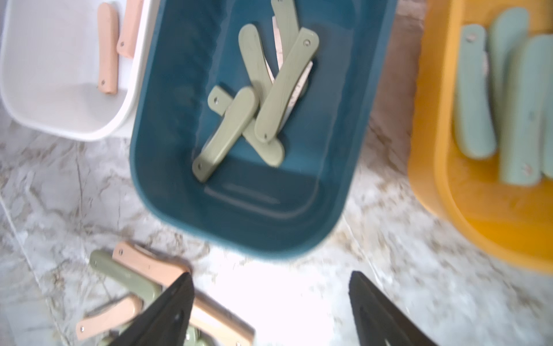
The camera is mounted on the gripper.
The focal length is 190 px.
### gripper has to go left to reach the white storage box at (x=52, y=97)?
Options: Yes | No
Yes

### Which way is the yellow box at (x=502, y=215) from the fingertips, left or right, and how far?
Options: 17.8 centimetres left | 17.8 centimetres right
17.8 centimetres right

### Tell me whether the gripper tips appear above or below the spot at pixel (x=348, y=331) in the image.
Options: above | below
above

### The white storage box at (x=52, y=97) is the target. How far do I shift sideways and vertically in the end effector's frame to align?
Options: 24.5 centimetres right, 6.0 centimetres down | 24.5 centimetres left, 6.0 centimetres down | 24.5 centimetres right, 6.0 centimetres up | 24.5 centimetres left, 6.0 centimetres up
24.5 centimetres left, 6.0 centimetres up

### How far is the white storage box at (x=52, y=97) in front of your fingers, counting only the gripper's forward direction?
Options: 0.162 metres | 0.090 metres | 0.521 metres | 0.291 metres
0.162 metres

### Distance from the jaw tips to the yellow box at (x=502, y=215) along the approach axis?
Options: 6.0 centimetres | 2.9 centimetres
6.0 centimetres

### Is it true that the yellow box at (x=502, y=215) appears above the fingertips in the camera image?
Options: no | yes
yes

